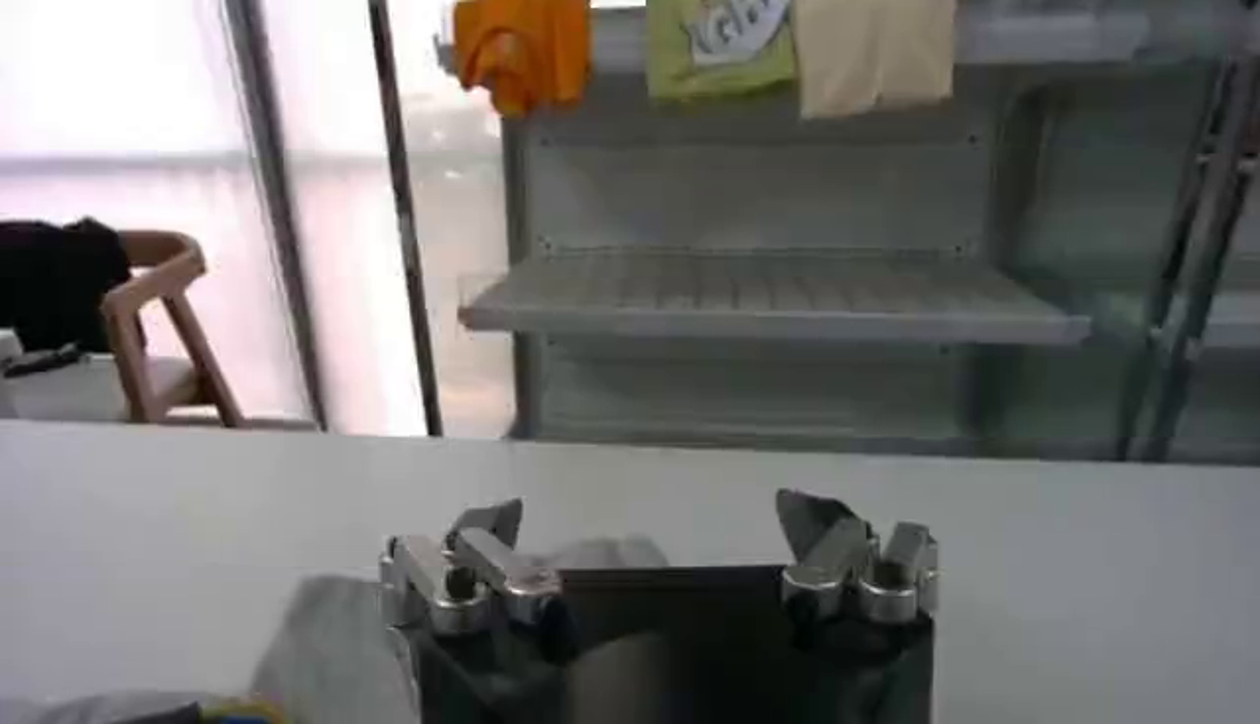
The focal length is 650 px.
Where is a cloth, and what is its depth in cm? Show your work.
Pixel: (719, 42)
Endpoints: (648, 50), (792, 50)
Size in pixels = 792 - 648 = 144 px
Actual size ≈ 18.1 cm
Distance from the camera = focal length * actual size / size in pixels = 650 * 18.1 / 144 = 81.7 cm
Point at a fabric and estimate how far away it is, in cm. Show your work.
Pixel: (873, 44)
Endpoints: (798, 59), (953, 59)
Size in pixels = 953 - 798 = 155 px
Actual size ≈ 19.1 cm
Distance from the camera = focal length * actual size / size in pixels = 650 * 19.1 / 155 = 80.1 cm
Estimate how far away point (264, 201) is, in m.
1.636
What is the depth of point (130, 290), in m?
1.223
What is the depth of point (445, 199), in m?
1.548
